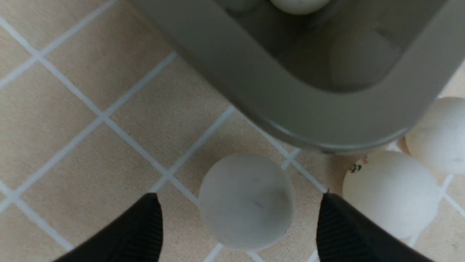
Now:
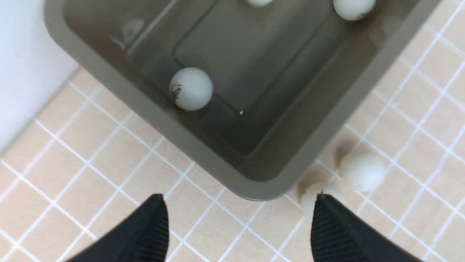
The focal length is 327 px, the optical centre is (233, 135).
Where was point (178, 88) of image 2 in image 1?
out of view
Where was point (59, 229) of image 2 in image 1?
out of view
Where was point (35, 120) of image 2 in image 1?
out of view
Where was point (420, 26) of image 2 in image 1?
out of view
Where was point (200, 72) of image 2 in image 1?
out of view
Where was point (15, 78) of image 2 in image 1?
out of view
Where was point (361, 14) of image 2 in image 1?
out of view
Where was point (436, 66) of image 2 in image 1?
out of view
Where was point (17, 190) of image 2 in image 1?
out of view
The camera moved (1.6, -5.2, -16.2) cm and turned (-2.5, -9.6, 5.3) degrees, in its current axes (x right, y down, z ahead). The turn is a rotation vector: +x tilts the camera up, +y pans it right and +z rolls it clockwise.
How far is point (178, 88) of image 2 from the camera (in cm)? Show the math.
In image 1: out of view, so can't triangulate
Depth ~ 30.0 cm
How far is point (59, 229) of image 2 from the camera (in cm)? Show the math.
In image 1: out of view, so can't triangulate
Depth ~ 31.2 cm
